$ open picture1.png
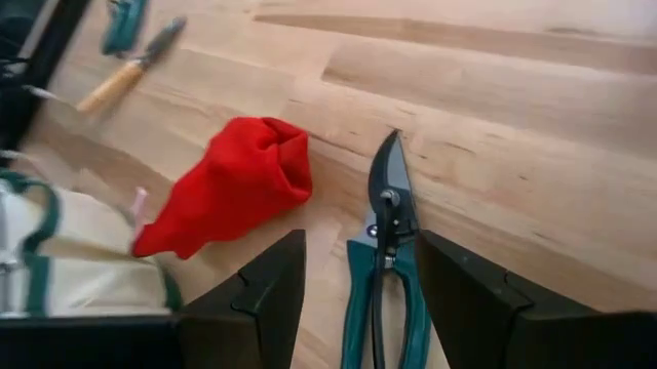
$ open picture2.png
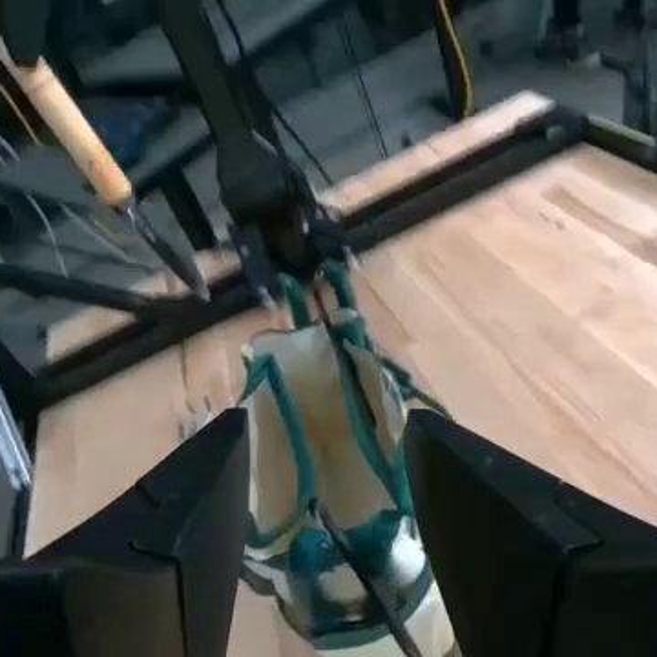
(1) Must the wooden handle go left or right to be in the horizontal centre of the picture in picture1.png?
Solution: right
